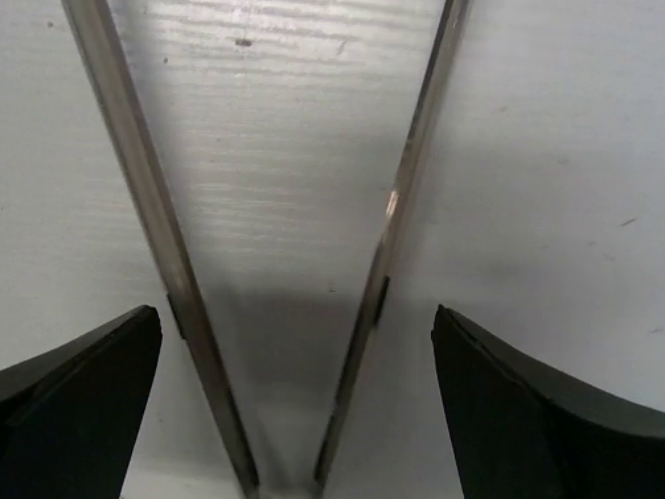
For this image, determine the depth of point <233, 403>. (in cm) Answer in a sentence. Point <233, 403> sits 16.6 centimetres from the camera.
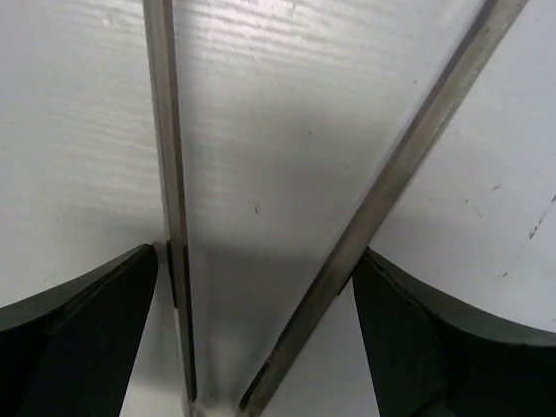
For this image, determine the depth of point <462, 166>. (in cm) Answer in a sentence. Point <462, 166> sits 14.1 centimetres from the camera.
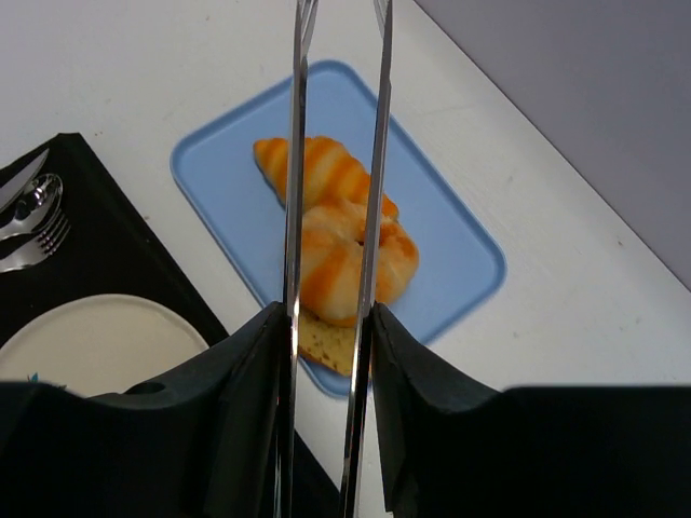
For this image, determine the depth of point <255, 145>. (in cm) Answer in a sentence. Point <255, 145> sits 41.4 centimetres from the camera.
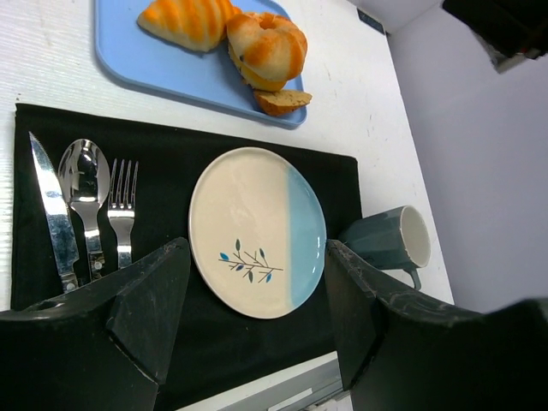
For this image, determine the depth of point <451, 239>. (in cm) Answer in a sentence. Point <451, 239> sits 77.2 centimetres from the camera.
